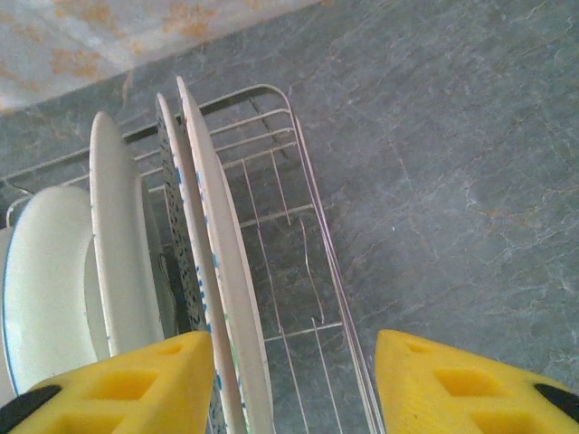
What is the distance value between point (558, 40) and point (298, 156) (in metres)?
0.259

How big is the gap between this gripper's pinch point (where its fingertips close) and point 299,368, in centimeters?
27.0

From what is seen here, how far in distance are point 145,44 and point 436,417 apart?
44.1cm

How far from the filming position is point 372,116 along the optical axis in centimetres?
34.8

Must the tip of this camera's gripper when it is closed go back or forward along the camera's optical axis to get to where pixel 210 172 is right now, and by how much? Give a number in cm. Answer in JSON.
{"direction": "forward", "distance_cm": 3.3}

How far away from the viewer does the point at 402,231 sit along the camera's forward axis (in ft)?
1.085

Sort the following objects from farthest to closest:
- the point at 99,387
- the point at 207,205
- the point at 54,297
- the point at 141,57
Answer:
the point at 141,57, the point at 54,297, the point at 207,205, the point at 99,387

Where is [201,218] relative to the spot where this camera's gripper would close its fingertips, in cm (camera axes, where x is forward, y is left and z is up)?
(3.4, 3.3, 3.4)

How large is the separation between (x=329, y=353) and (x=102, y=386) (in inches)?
11.57

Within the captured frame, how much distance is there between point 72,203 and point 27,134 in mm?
296

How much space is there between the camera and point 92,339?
0.206 metres

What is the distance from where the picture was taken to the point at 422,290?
321 mm

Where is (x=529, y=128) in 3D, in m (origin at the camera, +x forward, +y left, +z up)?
(0.315, -0.213, 0.077)

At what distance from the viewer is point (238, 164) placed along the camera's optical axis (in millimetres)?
375

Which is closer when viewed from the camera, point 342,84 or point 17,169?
point 342,84

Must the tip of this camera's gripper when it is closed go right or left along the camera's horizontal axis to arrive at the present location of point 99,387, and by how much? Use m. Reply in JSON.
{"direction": "left", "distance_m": 0.037}

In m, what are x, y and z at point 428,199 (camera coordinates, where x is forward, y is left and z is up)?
(0.328, -0.126, 0.014)

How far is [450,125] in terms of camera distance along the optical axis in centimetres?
33.1

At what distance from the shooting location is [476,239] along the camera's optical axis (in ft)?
1.036

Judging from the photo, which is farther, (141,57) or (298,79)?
(141,57)

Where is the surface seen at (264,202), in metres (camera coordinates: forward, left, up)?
(0.364, 0.029, 0.012)

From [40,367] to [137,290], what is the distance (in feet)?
0.256

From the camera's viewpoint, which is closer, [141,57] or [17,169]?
[141,57]

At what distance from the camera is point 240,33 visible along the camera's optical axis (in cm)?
39.2

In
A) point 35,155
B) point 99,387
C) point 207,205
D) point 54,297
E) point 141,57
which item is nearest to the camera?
point 99,387

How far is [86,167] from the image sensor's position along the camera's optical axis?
1.383 ft

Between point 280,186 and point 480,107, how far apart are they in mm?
203
